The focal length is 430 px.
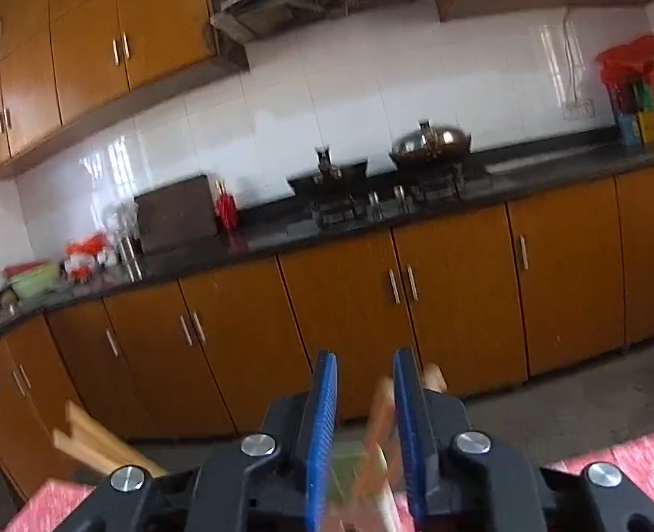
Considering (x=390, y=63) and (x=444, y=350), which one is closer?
(x=444, y=350)

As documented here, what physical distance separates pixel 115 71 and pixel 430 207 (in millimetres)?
1378

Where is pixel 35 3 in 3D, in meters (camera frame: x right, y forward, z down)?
(-1.478, 1.450, -1.251)

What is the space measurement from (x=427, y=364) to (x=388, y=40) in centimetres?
135.9

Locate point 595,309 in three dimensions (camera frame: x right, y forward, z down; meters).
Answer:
(0.961, 1.326, 0.166)

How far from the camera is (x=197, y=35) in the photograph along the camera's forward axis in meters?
1.431

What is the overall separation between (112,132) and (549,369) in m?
2.292

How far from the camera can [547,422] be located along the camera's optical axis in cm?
123.8

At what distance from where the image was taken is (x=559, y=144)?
168.5 cm

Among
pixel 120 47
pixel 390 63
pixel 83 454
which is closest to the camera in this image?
pixel 83 454

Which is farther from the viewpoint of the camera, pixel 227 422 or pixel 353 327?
pixel 227 422

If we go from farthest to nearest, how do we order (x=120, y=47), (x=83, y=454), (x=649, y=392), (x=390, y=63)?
(x=390, y=63) → (x=120, y=47) → (x=649, y=392) → (x=83, y=454)

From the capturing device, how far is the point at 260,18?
148.0 cm

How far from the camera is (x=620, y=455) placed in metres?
0.347

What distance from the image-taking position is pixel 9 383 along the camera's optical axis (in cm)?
131.1

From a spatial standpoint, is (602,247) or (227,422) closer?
(602,247)

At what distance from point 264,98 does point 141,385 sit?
1349mm

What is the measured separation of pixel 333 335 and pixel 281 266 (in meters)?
0.295

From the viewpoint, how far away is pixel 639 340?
1345 mm

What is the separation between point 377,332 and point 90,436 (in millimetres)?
1222

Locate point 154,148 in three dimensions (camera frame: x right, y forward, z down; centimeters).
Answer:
(-85.9, 195.4, -56.7)

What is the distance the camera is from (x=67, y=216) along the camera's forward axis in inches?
83.35

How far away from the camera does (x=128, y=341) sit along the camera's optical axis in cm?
157.1
